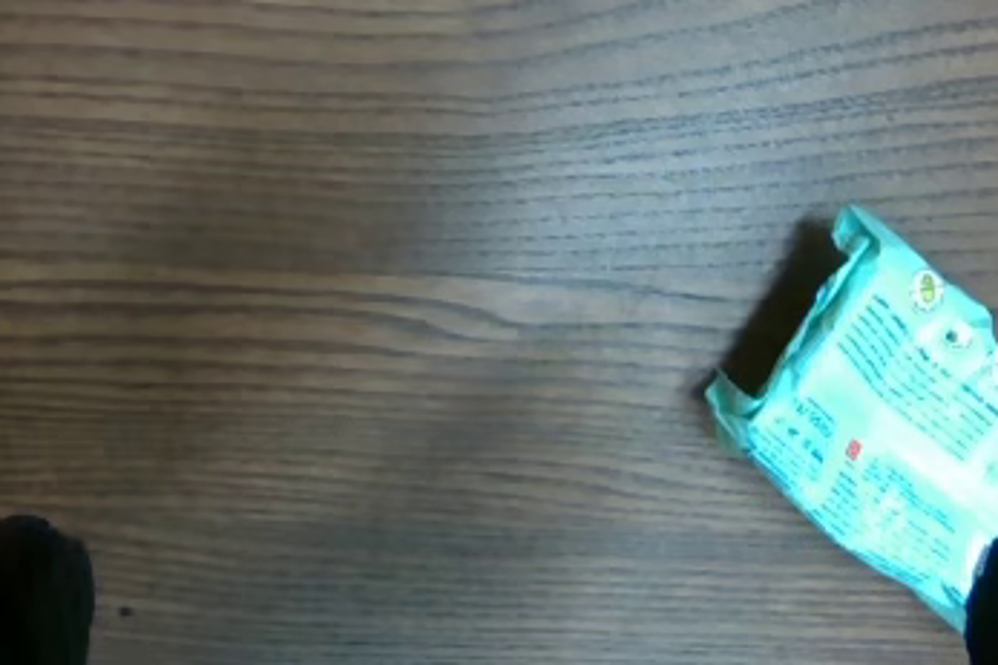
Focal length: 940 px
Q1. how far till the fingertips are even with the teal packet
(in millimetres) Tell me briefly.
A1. About 131 mm, forward only.

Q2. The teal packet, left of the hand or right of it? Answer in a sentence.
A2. I'd say right.

